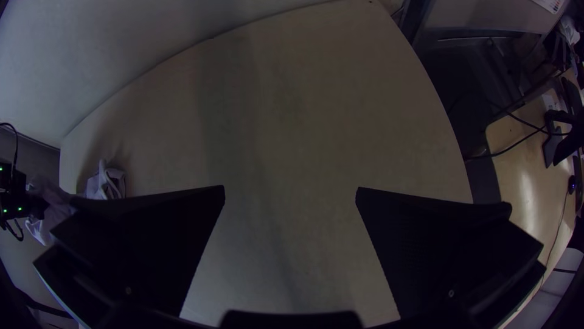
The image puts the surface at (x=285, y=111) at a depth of three hundred twenty millimetres.
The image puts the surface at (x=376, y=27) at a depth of three hundred thirty-seven millimetres.
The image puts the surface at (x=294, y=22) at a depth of three hundred sixty-seven millimetres.
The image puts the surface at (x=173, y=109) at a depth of three hundred fifty-nine millimetres.
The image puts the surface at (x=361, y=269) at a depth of two hundred forty-three millimetres.
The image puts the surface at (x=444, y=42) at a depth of five hundred thirty-three millimetres.
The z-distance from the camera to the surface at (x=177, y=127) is three hundred forty-six millimetres.
